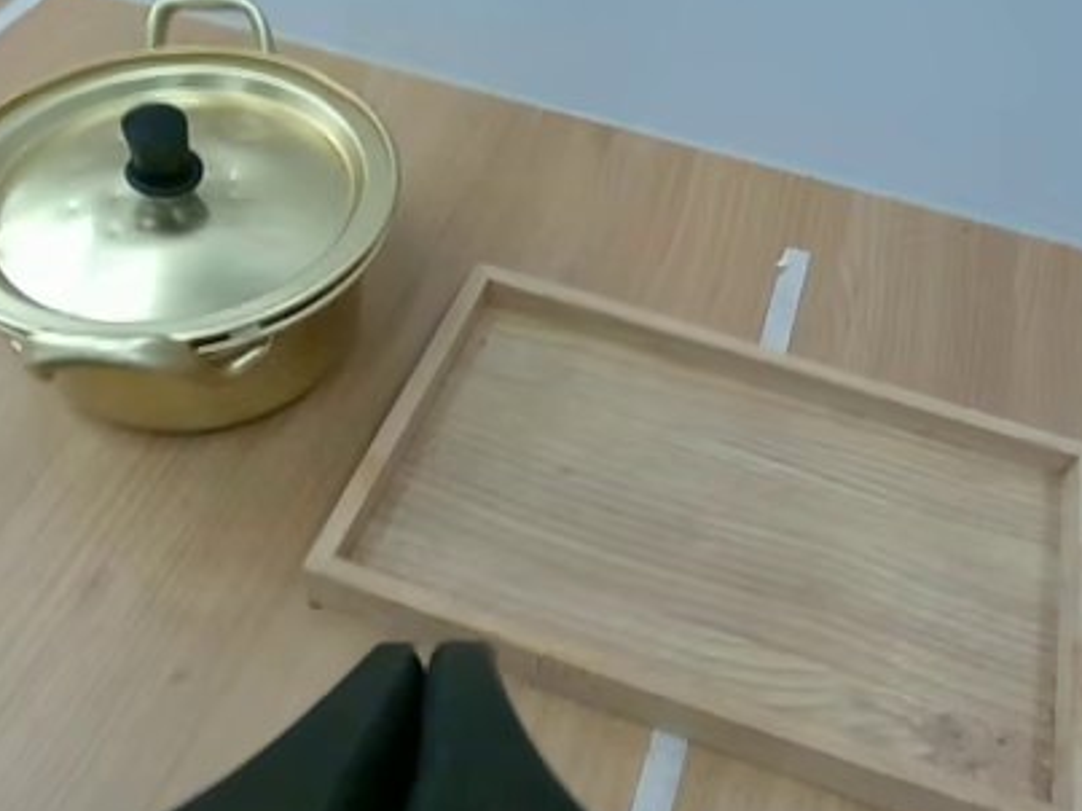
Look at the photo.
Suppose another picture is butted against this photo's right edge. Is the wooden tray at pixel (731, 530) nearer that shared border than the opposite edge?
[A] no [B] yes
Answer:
[B] yes
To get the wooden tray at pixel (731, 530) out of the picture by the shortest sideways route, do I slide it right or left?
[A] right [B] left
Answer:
[A] right
